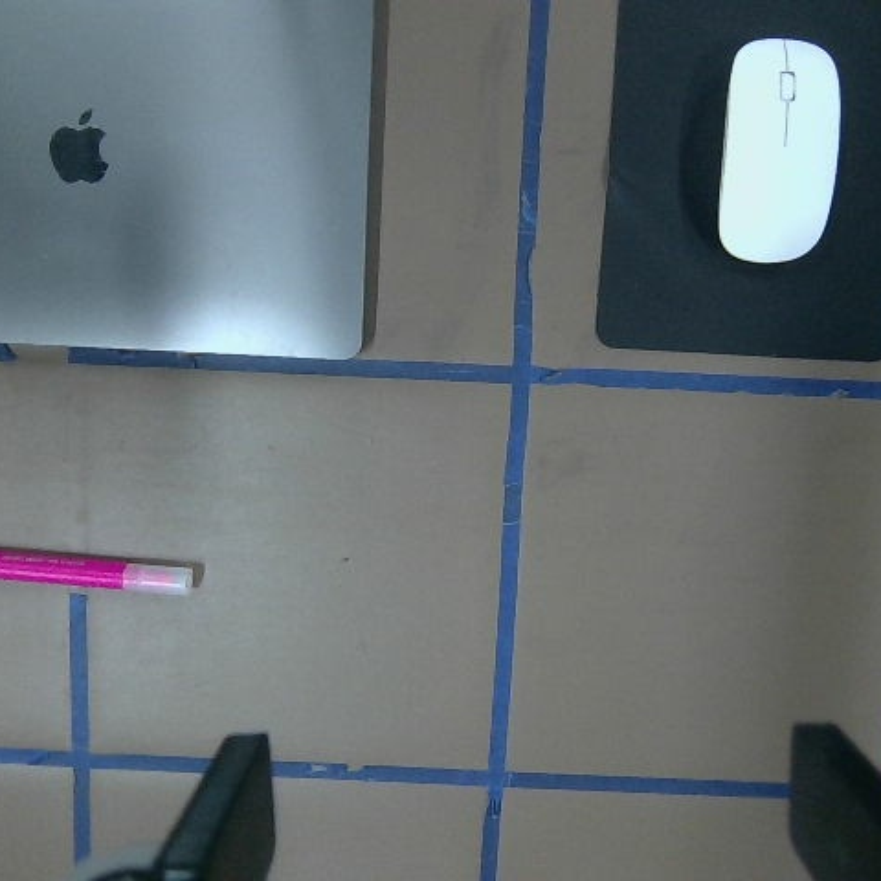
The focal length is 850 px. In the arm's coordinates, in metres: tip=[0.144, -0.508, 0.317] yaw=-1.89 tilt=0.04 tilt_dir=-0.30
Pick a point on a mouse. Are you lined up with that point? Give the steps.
Mouse: at (782, 123)
Going straight down, the gripper lands at: (486, 500)
Gap right in the image ~ 0.154 m
Gap up in the image ~ 0.195 m
Image right, in the arm's axes = (cos(yaw), sin(yaw)) = (cos(-1.89), sin(-1.89)) = (-0.314, -0.949)
Image up, in the arm's axes = (-sin(yaw), cos(yaw)) = (0.949, -0.314)
Move = gap right * image right + gap up * image up = 0.154 * (-0.314, -0.949) + 0.195 * (0.949, -0.314) = (0.137, -0.207) m
Target = tip + move = (0.144, -0.508) + (0.137, -0.207) = (0.281, -0.715) m
Distance to move = sqrt(0.137**2 + (-0.207)**2) = 0.248 m
Lined up (within 0.02 m)? 0.248 >= 0.02, so no
